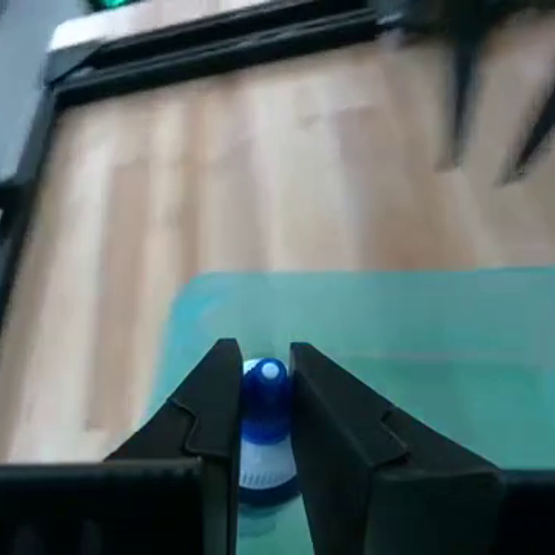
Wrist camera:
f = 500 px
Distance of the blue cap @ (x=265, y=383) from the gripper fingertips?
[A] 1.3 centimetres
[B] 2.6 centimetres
[A] 1.3 centimetres
